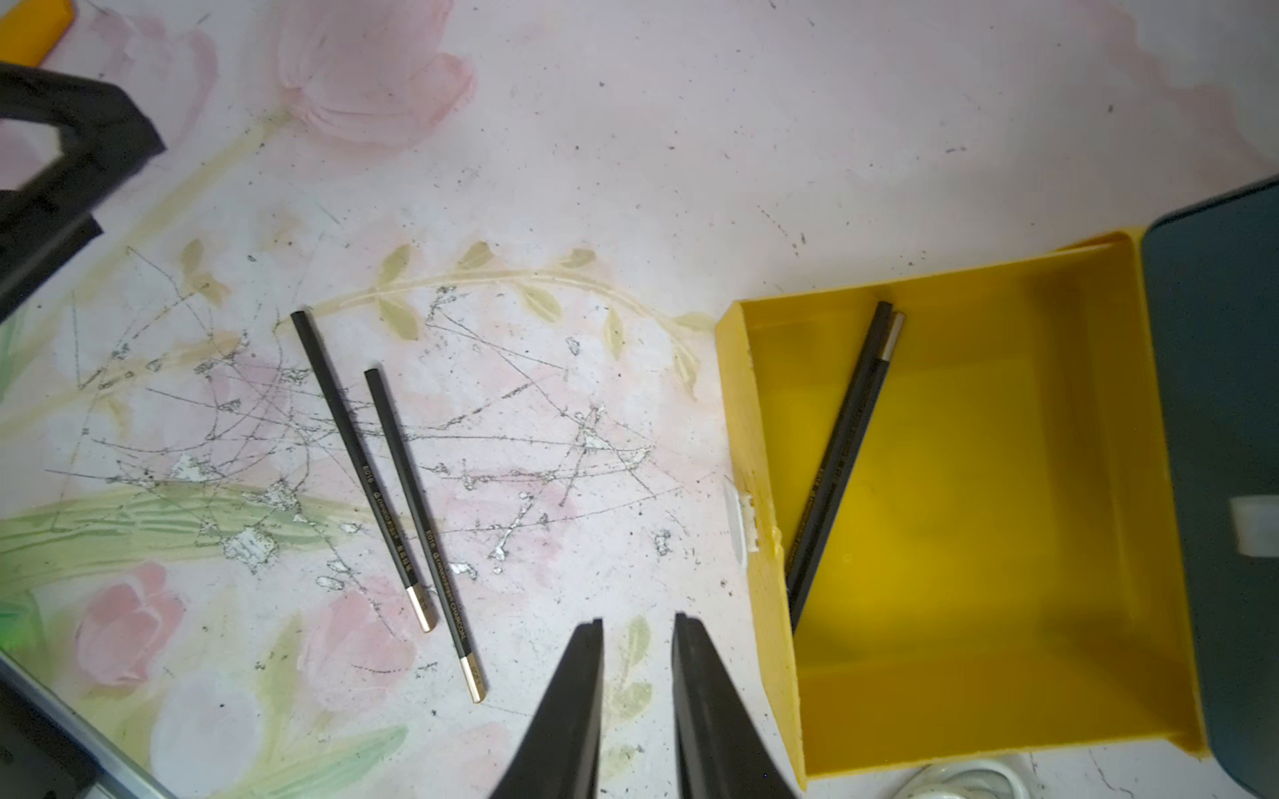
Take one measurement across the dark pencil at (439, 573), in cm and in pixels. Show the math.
Physical span ≈ 17.7 cm
Opposite edges: (372, 369), (482, 700)
Apparent span = √((482 - 372)² + (700 - 369)²) = 349 px
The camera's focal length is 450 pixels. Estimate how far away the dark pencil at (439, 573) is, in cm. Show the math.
Distance = focal length × physical span / apparent span = 450 × 17.7 / 349 = 22.8 cm
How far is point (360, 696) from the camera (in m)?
0.245
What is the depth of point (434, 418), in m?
0.247
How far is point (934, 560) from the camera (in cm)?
23.7
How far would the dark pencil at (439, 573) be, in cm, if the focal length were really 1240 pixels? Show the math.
Distance = focal length × physical span / apparent span = 1240 × 17.7 / 349 = 62.9 cm
